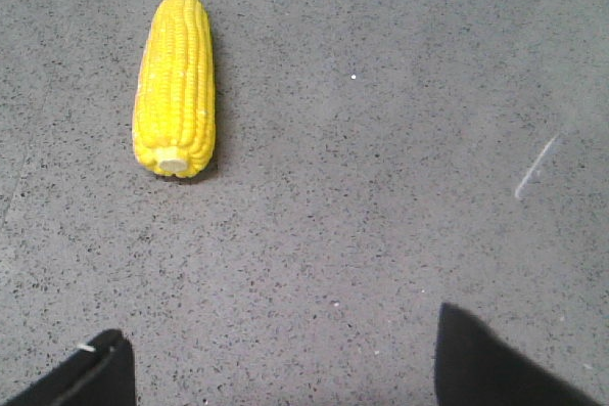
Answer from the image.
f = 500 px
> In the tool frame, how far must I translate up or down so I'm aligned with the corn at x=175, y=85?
up: 1.6 inches
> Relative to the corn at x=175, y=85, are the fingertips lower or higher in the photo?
lower
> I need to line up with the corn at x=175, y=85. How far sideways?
left: 2.7 inches
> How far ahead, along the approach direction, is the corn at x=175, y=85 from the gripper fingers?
approximately 9.0 inches
